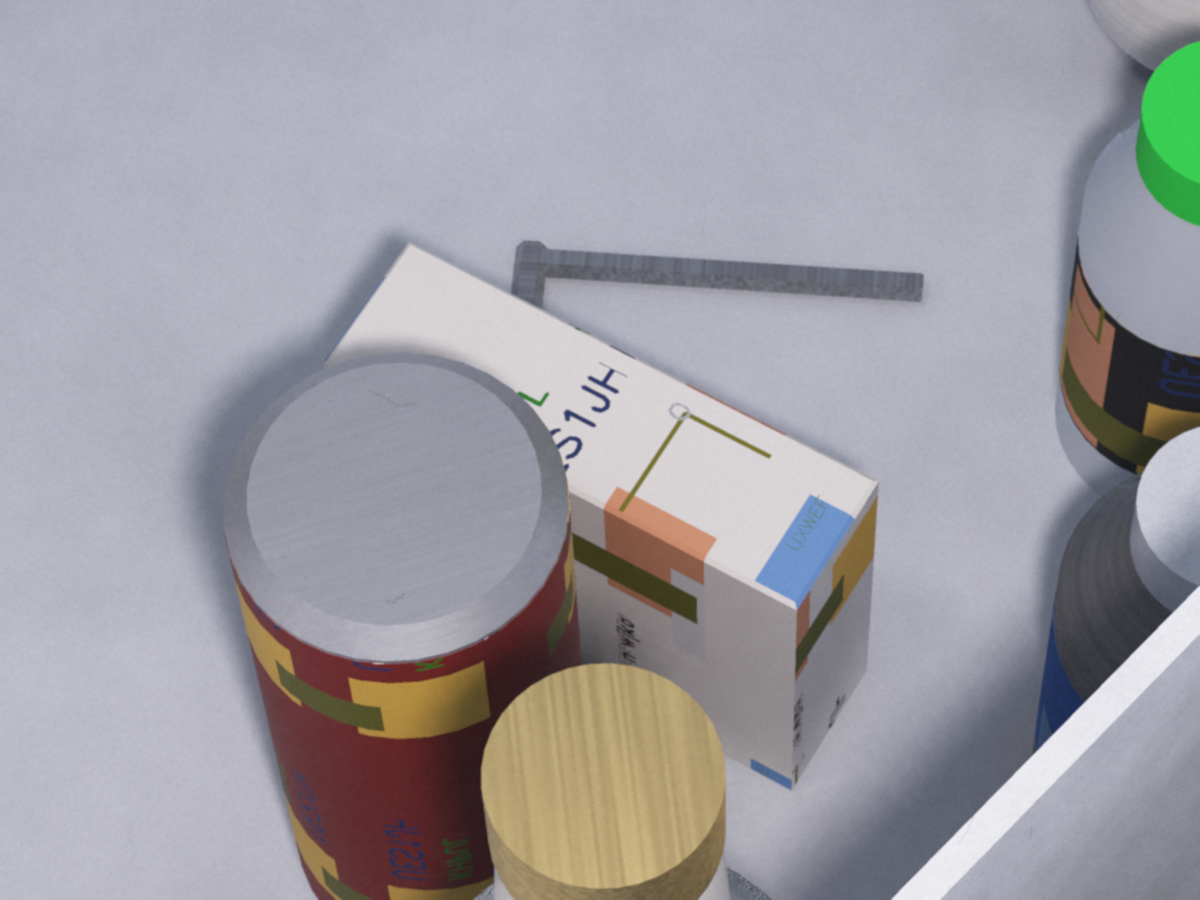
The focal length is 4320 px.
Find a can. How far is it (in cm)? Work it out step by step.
Location: (398, 608)
Edges: (249, 639), (577, 615)
Span in pixels = sqrt((577 - 249)**2 + (639 - 615)**2) = 329 px
Actual span ~ 5.2 cm
Distance = focal length * actual span / span in pixels = 4320 * 5.2 / 329 = 68.3 cm
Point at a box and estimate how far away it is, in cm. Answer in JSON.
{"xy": [671, 514], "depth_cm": 71.9}
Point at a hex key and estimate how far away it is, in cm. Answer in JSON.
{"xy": [703, 275], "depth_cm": 82.2}
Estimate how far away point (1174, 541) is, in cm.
68.1
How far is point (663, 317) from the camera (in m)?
0.82
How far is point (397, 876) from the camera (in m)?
0.72
